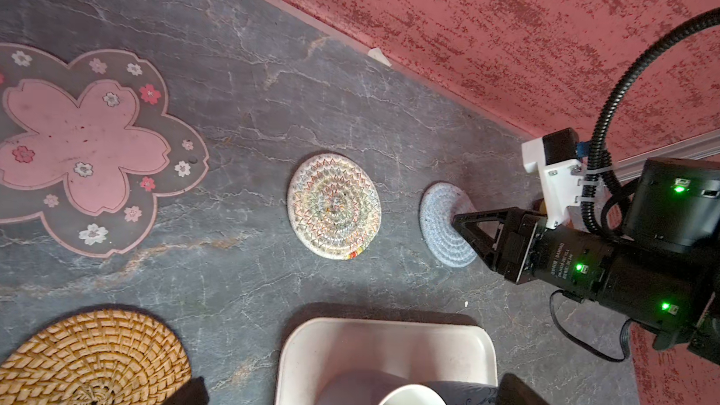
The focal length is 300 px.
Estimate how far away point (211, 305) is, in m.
0.24
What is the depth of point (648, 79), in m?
0.43
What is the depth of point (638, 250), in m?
0.25
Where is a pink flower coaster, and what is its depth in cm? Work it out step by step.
Position in the image: (71, 145)
Endpoints: (56, 239), (90, 52)
Span in the image = sqrt((90 - 56)^2 + (239 - 52)^2) = 190 px
Physical span ≈ 13.8 cm
Depth = focal length * physical span / span in the image = 300 * 13.8 / 190 = 21.8 cm
